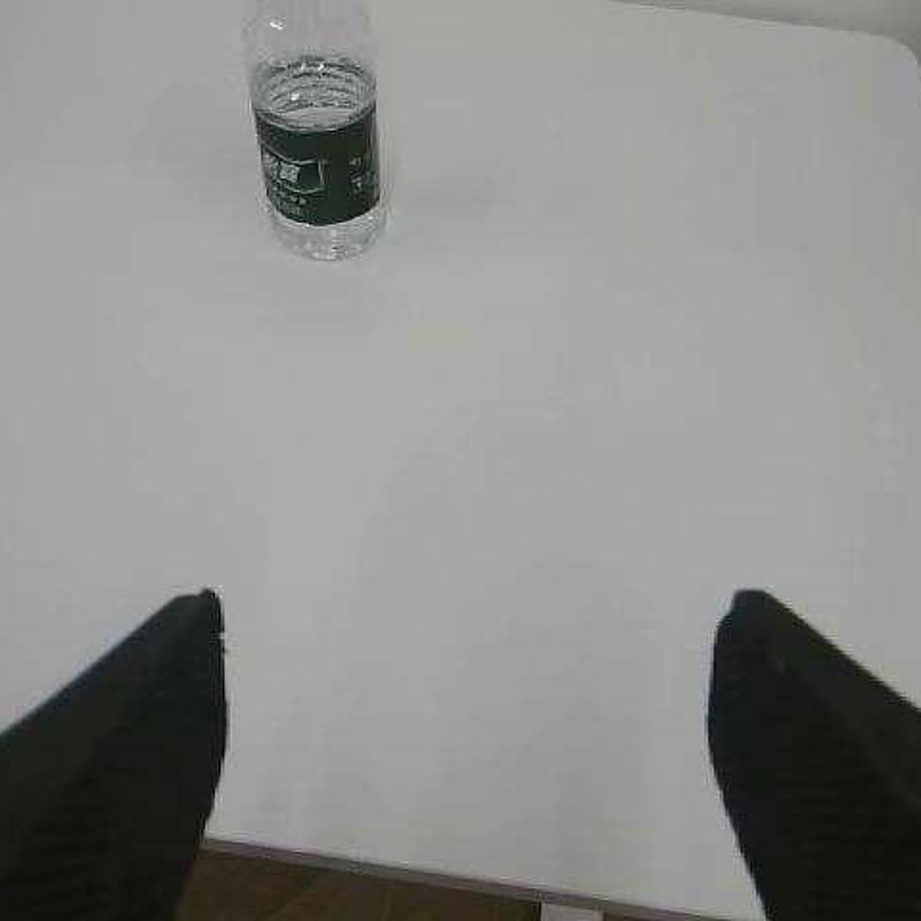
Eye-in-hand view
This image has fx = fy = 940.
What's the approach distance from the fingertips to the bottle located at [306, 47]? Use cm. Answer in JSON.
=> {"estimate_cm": 34.3}
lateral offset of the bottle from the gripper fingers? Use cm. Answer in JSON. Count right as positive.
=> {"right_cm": -6.2}
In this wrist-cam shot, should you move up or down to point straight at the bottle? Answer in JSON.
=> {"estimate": "up"}
